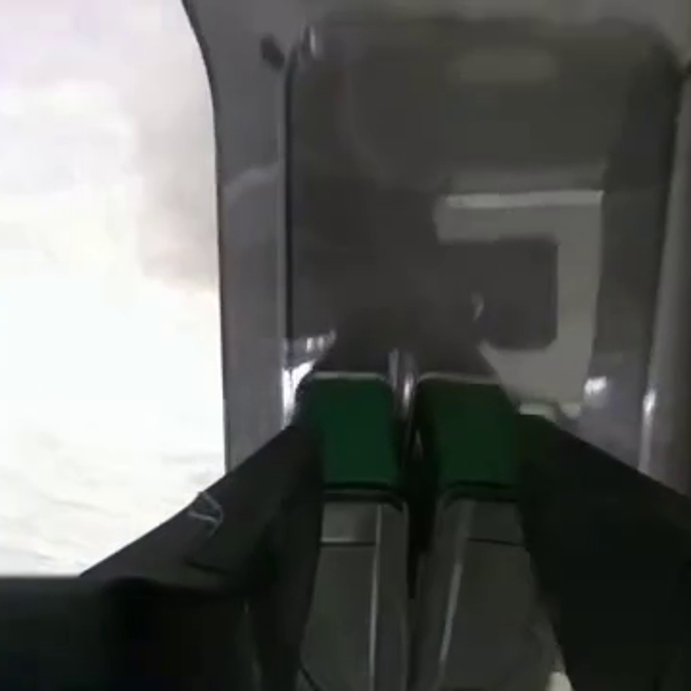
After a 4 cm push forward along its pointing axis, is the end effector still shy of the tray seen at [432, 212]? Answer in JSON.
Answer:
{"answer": true}
